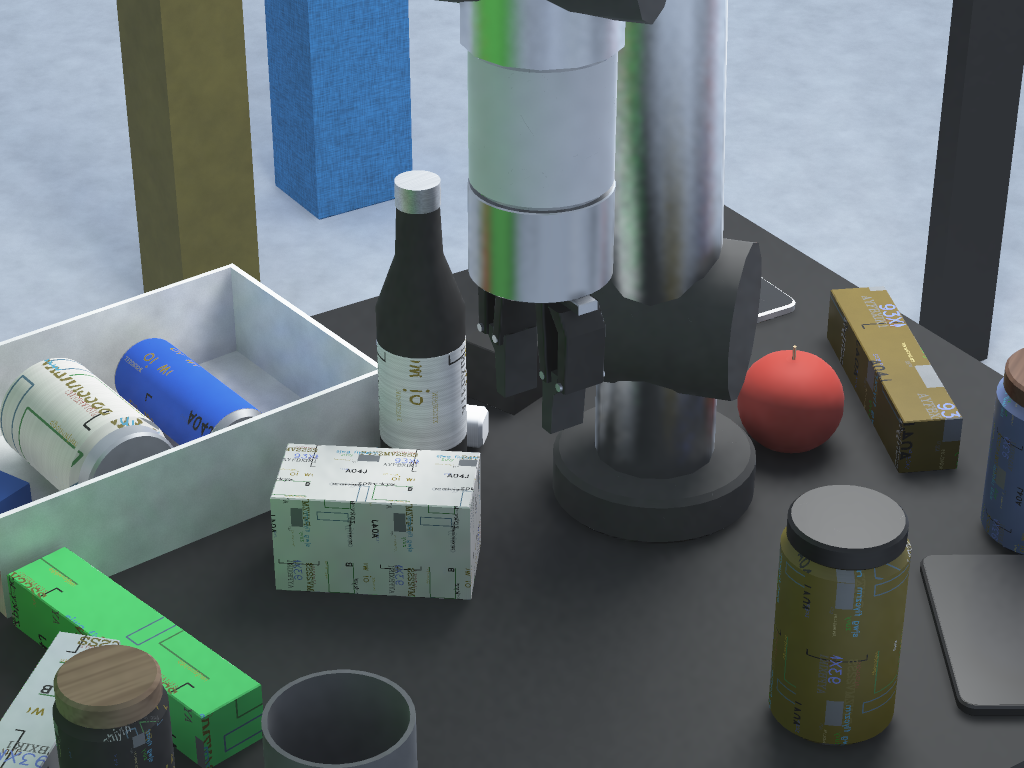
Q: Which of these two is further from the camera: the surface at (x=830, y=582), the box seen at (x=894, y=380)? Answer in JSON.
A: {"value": "box seen at (x=894, y=380)"}
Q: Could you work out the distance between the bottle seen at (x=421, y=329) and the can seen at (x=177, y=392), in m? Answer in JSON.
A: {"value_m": 0.20}
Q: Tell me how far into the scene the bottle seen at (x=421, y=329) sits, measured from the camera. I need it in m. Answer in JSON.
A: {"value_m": 1.49}
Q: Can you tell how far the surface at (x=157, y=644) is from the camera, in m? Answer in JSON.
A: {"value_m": 1.36}
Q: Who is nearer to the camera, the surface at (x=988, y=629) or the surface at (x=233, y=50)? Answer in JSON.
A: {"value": "surface at (x=988, y=629)"}
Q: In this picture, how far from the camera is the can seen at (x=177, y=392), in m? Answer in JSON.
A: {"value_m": 1.59}
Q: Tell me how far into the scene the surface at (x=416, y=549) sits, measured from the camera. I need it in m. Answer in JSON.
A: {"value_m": 1.45}
